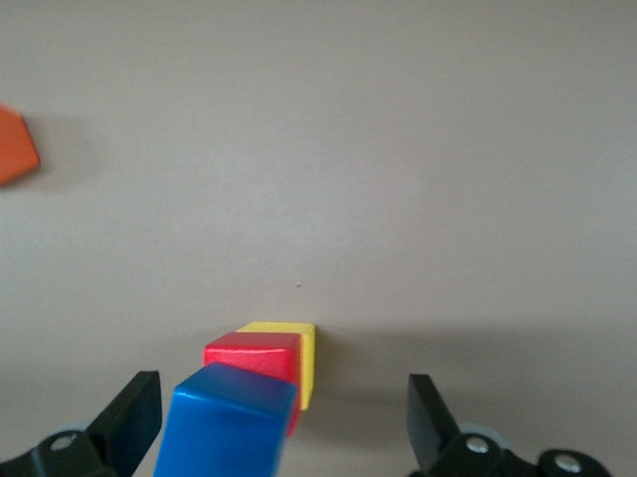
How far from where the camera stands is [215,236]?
1.101ft

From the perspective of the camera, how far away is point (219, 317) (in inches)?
13.08

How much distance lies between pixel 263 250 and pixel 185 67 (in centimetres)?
16.6

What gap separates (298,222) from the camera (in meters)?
0.33

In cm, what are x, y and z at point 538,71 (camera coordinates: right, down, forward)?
(16.9, -12.9, 31.9)

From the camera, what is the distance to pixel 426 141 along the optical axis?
32.4 cm

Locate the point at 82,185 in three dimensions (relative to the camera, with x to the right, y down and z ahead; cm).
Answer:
(-19.8, -4.5, 34.8)

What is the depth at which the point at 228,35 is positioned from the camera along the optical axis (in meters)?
0.34

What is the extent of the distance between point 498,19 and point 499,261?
18.9cm

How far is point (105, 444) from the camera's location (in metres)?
0.11

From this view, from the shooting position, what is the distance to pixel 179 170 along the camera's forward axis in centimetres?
34.1

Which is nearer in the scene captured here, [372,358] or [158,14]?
[372,358]

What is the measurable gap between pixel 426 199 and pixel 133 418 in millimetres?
254

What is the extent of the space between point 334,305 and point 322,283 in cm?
2.0

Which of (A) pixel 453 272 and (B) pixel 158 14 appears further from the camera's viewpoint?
(B) pixel 158 14

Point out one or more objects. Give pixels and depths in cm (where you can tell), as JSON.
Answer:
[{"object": "blue block", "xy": [227, 431], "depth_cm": 17.7}, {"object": "yellow cube", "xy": [308, 363]}, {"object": "red block", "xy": [250, 358], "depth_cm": 22.7}]

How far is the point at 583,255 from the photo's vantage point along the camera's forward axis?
1.017 feet
